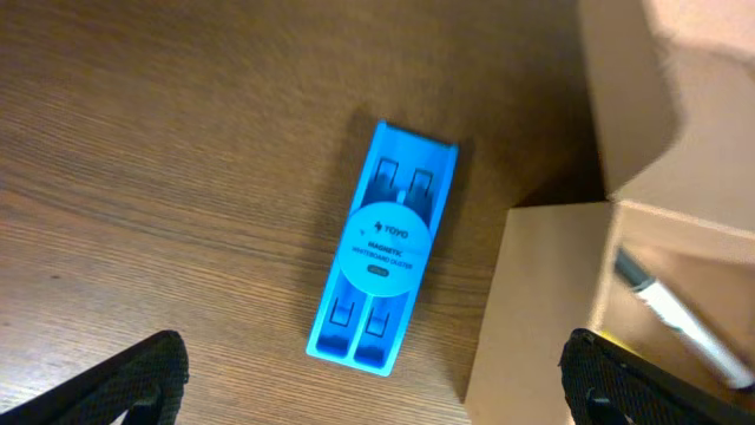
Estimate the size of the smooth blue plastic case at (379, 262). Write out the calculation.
Real span ≈ 14.5 cm
Opposite edges: (347, 365), (420, 137)
Span in the image = √((420 − 347)² + (365 − 137)²) = 239 px
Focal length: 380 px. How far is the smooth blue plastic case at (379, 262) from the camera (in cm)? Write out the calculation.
Distance = focal length × real span / span in the image = 380 × 14.5 / 239 = 23.1 cm
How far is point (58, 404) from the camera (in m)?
0.06
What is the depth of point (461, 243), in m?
0.25
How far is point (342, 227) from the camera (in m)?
0.24
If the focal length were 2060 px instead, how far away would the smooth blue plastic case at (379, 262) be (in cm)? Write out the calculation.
Distance = focal length × real span / span in the image = 2060 × 14.5 / 239 = 125.0 cm
